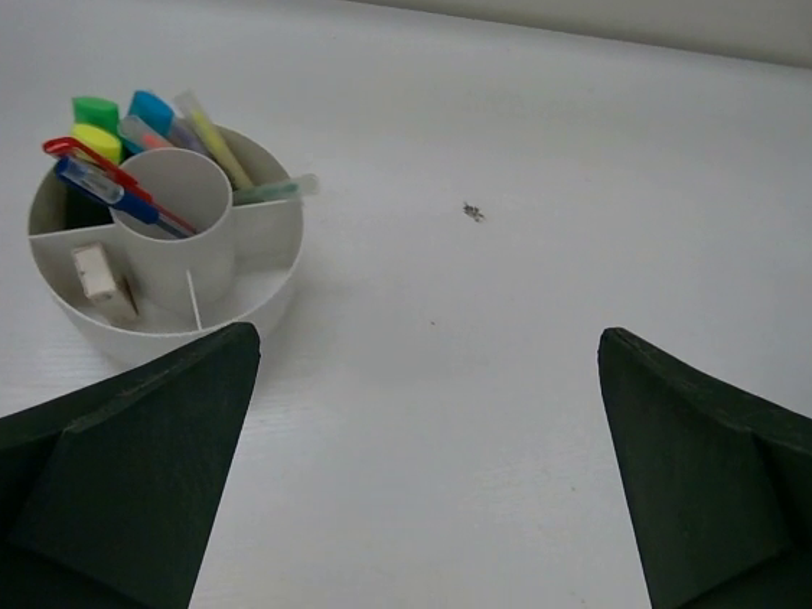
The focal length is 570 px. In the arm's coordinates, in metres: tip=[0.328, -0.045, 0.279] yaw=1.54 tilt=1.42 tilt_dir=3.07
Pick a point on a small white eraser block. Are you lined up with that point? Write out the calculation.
Small white eraser block: at (107, 290)
Spot straight below the gripper: (314, 493)
Offset right in the image ≈ -0.132 m
Offset up in the image ≈ 0.084 m
Image right, in the arm's axes = (cos(yaw), sin(yaw)) = (cos(1.54), sin(1.54)) = (0.031, 1.000)
Image up, in the arm's axes = (-sin(yaw), cos(yaw)) = (-1.000, 0.031)
Move = offset right · image right + offset up · image up = -0.132 · (0.031, 1.000) + 0.084 · (-1.000, 0.031) = (-0.088, -0.129) m
Target = tip + move = (0.328, -0.045) + (-0.088, -0.129) = (0.240, -0.174) m
Distance to move = √((-0.088)² + (-0.129)²) = 0.156 m
Lined up (within 0.02 m)? 0.156 ≥ 0.02, so no
